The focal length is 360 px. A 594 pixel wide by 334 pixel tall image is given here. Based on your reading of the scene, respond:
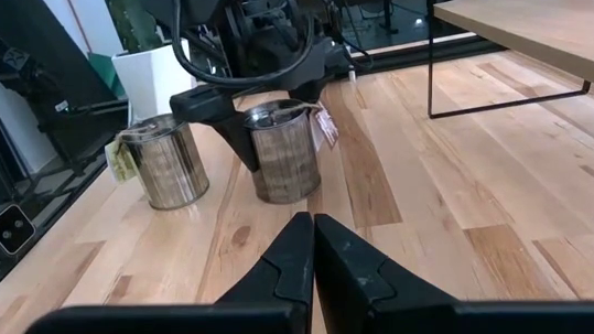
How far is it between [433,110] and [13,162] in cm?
253.6

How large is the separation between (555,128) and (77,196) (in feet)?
2.00

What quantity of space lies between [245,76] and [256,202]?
5.48 inches

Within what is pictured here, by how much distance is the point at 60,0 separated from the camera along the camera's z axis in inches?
90.66

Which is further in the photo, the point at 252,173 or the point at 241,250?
the point at 252,173

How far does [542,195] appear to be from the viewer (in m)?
0.33

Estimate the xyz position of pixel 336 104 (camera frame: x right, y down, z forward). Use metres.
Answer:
(0.066, -0.106, 0.615)

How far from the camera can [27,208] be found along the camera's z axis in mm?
426

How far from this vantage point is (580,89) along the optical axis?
0.49 metres

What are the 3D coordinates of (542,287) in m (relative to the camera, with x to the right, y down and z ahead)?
(0.164, 0.080, 0.247)

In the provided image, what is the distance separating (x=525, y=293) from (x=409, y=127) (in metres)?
0.28

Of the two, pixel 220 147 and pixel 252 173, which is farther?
pixel 220 147

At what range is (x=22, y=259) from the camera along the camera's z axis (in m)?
0.38

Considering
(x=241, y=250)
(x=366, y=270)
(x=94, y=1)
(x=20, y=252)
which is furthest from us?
(x=94, y=1)

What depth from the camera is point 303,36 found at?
301mm

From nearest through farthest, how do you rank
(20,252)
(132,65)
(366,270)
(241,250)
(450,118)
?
(366,270) < (241,250) < (20,252) < (450,118) < (132,65)

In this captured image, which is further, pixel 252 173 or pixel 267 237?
pixel 252 173

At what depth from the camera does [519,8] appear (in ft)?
1.11

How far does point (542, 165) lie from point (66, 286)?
0.47 meters

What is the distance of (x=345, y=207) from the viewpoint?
0.36 metres

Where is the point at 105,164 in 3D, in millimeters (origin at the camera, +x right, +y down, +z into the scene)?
(-310, -3, 566)

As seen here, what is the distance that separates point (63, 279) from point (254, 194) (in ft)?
0.68

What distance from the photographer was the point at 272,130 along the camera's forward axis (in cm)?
33.7
